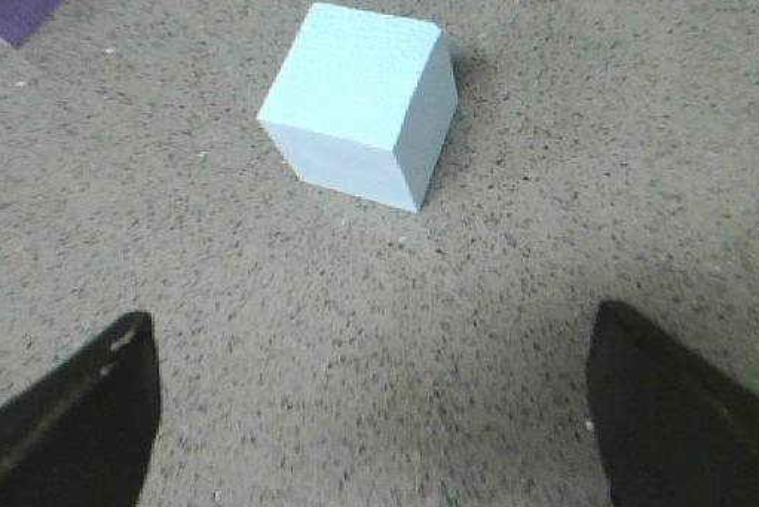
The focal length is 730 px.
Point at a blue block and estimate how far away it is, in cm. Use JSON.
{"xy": [358, 107], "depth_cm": 28.5}
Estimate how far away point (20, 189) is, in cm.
37.9
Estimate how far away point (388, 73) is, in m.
0.290
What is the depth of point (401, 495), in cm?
27.6
